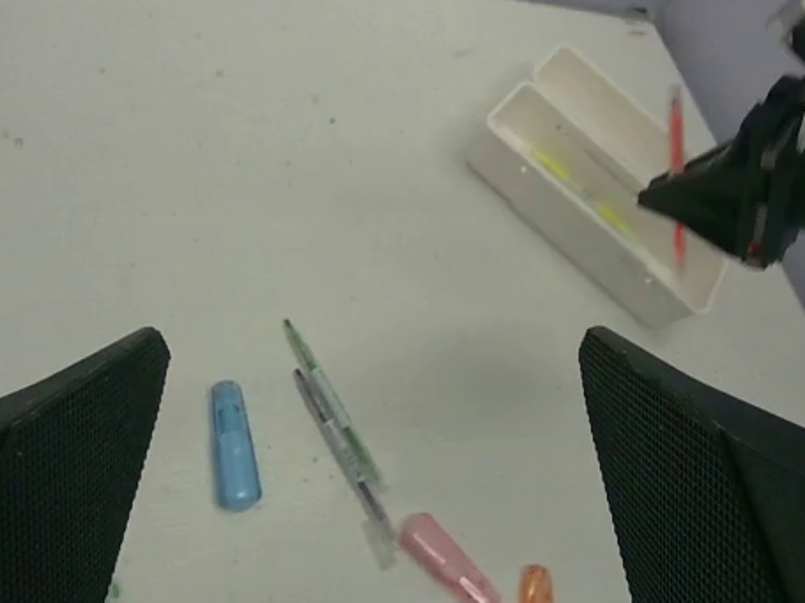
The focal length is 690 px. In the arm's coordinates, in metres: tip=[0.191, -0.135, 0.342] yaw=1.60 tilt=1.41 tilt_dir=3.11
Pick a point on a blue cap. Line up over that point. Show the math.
Blue cap: pixel (234, 451)
Where the gripper would land: (182, 581)
Error right in the image ≈ 0.020 m
Error up in the image ≈ 0.077 m
Image right, in the arm's axes = (cos(yaw), sin(yaw)) = (cos(1.60), sin(1.60)) = (-0.029, 1.000)
Image up, in the arm's axes = (-sin(yaw), cos(yaw)) = (-1.000, -0.029)
Move = error right × image right + error up × image up = 0.020 × (-0.029, 1.000) + 0.077 × (-1.000, -0.029) = (-0.078, 0.018) m
Goal = tip + move = (0.191, -0.135) + (-0.078, 0.018) = (0.113, -0.117) m
Distance to move = √((-0.078)² + 0.018²) = 0.080 m
Lined up already (within 0.02 m)? 0.080 ≥ 0.02, so no
